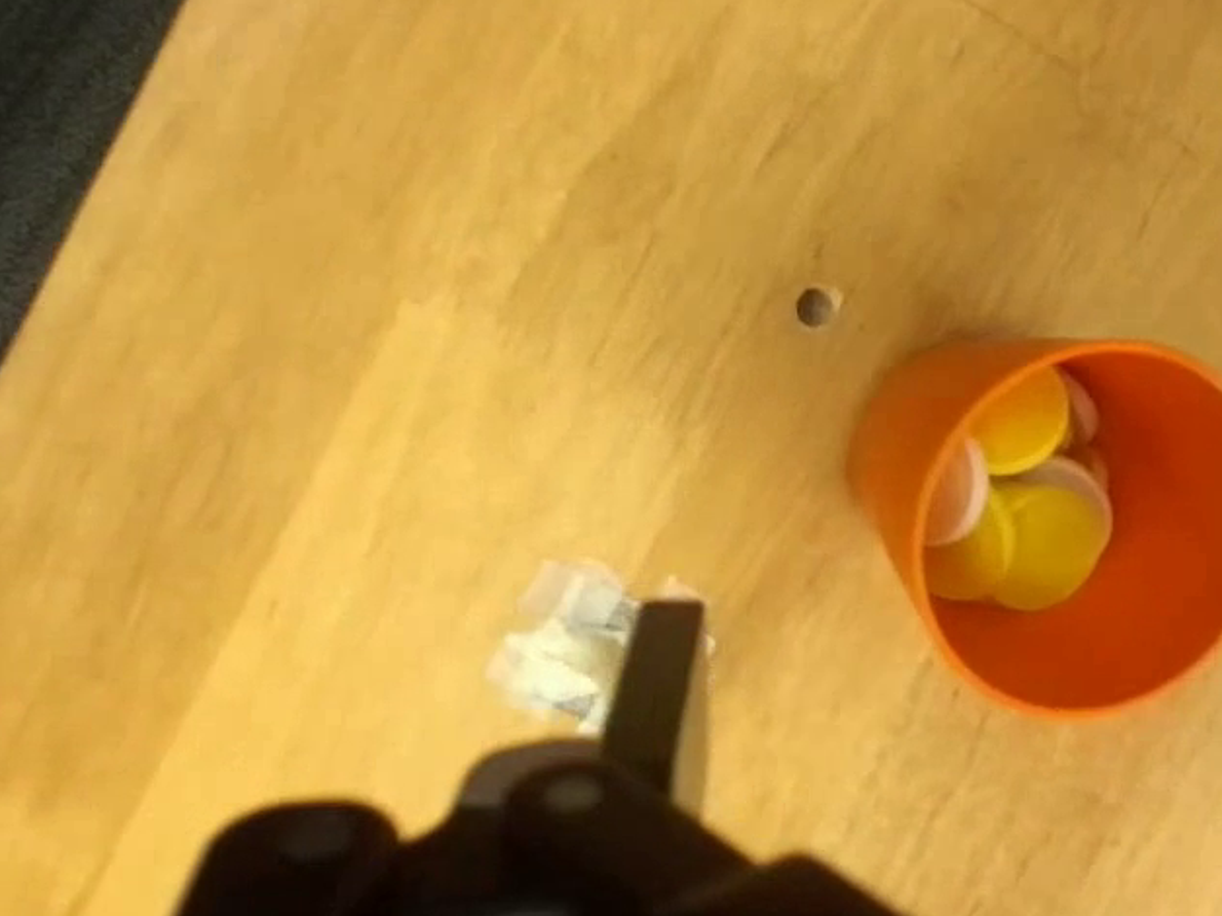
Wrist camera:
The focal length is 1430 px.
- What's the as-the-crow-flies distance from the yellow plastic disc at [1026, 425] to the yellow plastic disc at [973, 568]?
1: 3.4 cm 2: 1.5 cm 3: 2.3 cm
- 1
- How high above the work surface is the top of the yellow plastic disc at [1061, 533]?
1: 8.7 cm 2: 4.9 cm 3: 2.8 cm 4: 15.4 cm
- 2
